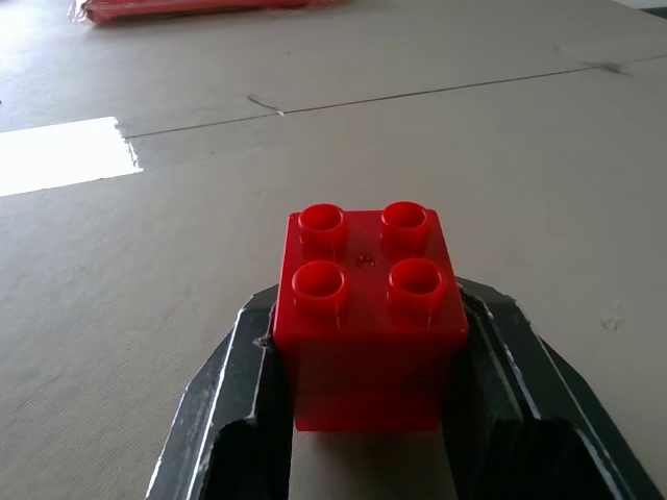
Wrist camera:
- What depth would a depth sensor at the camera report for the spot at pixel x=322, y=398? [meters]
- Somewhere near 0.077 meters.
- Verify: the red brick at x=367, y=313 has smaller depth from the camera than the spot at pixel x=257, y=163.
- yes
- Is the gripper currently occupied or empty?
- Occupied
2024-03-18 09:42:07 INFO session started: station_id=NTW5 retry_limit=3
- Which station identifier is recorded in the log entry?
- The recorded station identifier is NTW5.
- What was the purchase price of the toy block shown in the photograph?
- The photograph does not show this.
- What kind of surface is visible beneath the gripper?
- A flat, greyish-beige surface.
